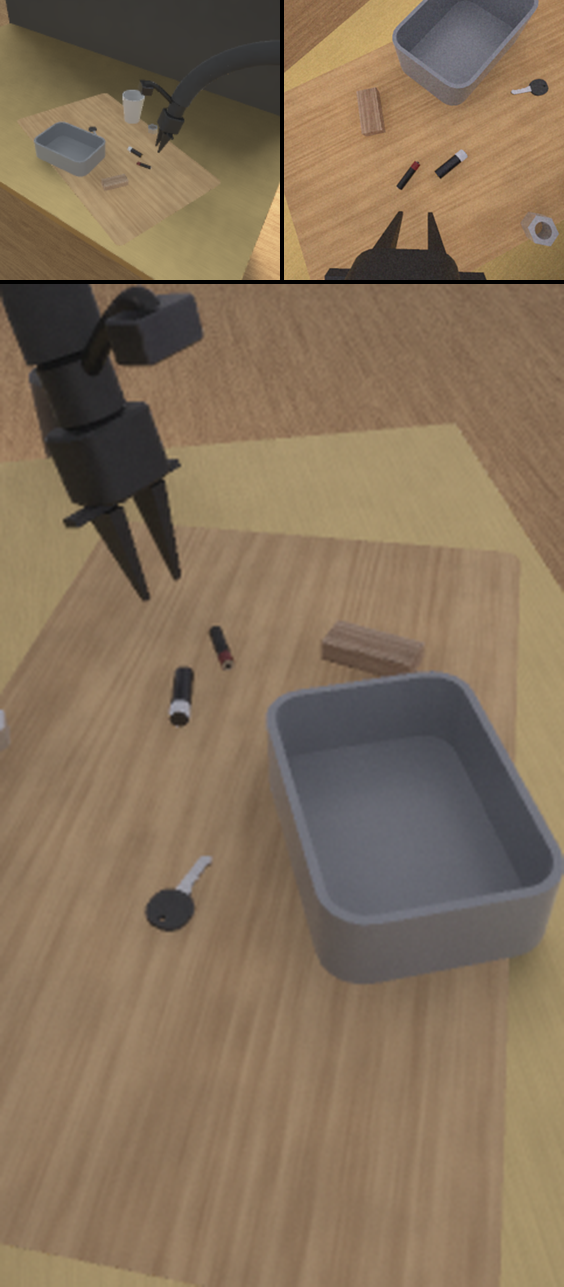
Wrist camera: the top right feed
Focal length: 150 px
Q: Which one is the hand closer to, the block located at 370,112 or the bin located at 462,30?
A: The block is nearest.
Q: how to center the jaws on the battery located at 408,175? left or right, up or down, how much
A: The move is 0.5 inches left and 1.0 inches up.
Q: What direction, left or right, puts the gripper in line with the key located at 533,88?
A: That's right.
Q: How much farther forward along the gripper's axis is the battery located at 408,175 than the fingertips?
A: 2.0 inches more.
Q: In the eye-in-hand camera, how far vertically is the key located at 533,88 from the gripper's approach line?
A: Approximately 5.9 inches up.
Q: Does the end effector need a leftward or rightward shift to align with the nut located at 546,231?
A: Easy: right.
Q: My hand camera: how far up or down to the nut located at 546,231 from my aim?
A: The nut located at 546,231 is 1.6 inches down.
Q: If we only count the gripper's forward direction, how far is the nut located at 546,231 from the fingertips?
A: 1.0 inches forward.
